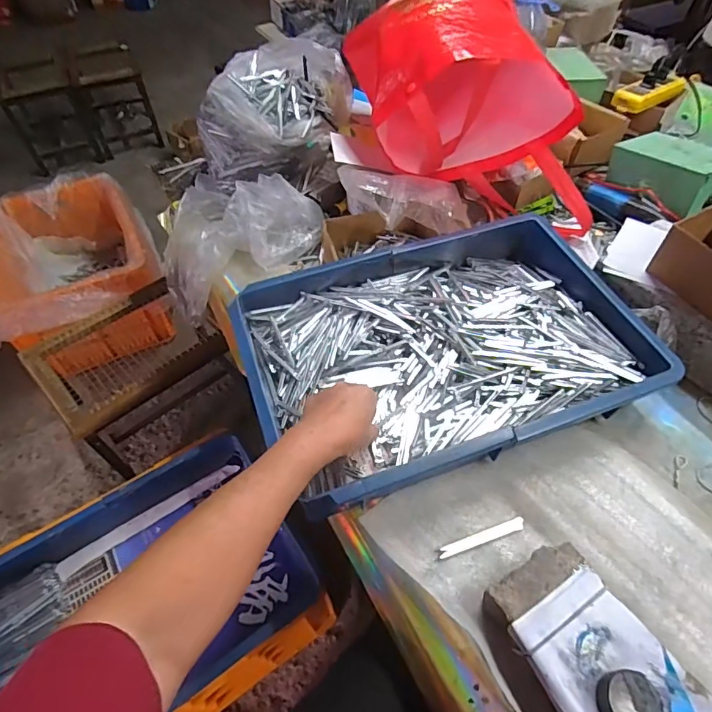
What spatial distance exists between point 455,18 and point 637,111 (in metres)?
0.436

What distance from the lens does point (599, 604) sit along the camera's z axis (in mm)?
378

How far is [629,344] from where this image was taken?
0.523 metres

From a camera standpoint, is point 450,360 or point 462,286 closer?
point 450,360

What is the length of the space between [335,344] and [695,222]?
1.430ft

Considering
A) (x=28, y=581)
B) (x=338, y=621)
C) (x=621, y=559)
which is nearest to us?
(x=621, y=559)

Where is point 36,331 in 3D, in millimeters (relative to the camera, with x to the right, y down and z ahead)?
(-656, -50, 968)

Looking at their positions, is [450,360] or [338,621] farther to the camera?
[338,621]

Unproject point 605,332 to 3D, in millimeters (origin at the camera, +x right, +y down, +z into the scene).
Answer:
(294, -28, 543)

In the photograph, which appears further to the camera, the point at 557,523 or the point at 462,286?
the point at 462,286

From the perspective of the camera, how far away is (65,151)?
170.4 centimetres

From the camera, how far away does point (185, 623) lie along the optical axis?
286 mm

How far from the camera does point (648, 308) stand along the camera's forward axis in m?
0.535

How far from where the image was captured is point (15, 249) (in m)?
1.153

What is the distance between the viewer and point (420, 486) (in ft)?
1.580

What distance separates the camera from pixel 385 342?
21.68 inches

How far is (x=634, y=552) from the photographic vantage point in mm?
427

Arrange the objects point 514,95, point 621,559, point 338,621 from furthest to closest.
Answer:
point 338,621 > point 514,95 > point 621,559

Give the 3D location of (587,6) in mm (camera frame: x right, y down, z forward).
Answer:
(459, -694, 916)

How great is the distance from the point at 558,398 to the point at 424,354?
0.497 feet

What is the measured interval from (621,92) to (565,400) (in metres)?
0.641

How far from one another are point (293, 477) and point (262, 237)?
1.335 feet

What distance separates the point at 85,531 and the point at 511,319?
653mm
